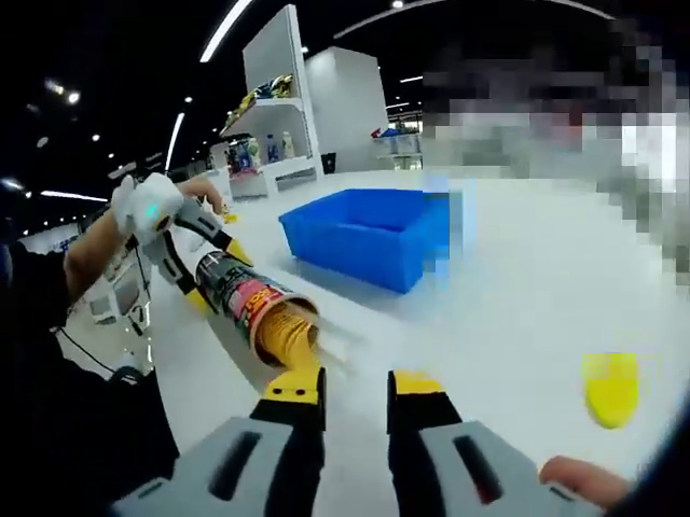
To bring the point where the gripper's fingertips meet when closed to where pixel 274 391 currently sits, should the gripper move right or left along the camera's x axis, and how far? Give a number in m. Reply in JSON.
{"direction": "left", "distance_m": 0.046}

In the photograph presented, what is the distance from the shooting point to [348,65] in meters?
2.387

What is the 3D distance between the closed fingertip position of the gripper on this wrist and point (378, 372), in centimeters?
5.2

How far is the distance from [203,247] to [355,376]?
1.999 ft

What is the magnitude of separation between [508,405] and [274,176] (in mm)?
1248

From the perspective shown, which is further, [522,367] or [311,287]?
[311,287]

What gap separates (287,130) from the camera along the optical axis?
3.976ft

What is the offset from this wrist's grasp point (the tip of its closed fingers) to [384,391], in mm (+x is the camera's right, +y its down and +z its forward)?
(10, 43, 21)

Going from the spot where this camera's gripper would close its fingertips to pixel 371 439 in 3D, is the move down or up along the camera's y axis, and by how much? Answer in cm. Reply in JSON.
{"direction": "down", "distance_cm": 6.4}

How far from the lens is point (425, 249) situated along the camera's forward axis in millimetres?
259

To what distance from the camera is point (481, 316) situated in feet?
0.631

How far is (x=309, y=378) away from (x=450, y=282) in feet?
0.677

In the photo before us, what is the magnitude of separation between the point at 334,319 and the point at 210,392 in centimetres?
15.2

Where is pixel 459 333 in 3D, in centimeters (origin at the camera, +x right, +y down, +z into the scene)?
(9.3, 6.6, 18.2)

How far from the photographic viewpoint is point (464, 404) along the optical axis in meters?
0.122

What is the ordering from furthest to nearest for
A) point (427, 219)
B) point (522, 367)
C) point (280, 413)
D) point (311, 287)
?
point (311, 287) > point (427, 219) > point (522, 367) > point (280, 413)

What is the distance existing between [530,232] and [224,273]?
0.469 metres

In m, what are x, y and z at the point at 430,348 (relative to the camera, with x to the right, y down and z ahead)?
(0.063, 0.075, 0.175)

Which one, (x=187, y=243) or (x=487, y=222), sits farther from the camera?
(x=187, y=243)

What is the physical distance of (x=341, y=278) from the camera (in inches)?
11.77

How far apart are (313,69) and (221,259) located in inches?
138.75

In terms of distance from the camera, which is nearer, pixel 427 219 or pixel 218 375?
pixel 218 375

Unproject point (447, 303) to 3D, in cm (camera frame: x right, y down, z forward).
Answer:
(9.5, 4.5, 22.0)

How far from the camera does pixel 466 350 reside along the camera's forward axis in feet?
0.537

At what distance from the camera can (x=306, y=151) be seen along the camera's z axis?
1227 mm

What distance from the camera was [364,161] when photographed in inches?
110.55

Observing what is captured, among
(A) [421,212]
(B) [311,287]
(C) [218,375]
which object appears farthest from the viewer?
(A) [421,212]
